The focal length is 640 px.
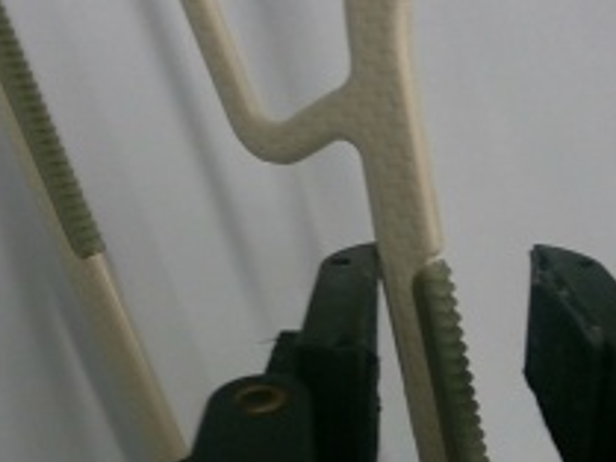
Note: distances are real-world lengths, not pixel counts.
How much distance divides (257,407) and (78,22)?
13.0 centimetres

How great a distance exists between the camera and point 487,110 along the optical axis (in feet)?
0.74

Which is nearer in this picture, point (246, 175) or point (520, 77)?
point (246, 175)

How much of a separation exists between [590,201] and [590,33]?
0.267 ft

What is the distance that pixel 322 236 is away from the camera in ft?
0.60

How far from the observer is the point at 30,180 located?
151 millimetres

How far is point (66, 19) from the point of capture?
16.5cm

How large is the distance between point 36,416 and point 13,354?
0.045 ft

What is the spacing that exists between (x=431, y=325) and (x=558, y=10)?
0.23 metres

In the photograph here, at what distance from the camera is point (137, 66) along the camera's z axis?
17.0 centimetres

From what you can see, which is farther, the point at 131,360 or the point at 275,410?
the point at 131,360

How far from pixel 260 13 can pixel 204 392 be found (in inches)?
4.26

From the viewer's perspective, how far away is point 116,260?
0.15m

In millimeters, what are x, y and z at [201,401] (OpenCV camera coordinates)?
(-25, 41, 155)

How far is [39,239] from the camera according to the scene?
0.490ft

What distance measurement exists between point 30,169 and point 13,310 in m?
0.03

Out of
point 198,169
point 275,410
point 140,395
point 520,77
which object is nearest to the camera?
point 275,410

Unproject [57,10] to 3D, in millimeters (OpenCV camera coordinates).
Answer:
(-59, -53, 165)

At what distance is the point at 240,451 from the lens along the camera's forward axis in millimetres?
61

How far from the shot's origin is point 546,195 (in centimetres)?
23.0

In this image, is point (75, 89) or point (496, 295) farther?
point (496, 295)

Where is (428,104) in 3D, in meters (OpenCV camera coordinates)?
(0.041, -0.043, 0.214)

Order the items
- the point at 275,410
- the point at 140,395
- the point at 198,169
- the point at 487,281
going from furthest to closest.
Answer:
the point at 487,281, the point at 198,169, the point at 140,395, the point at 275,410
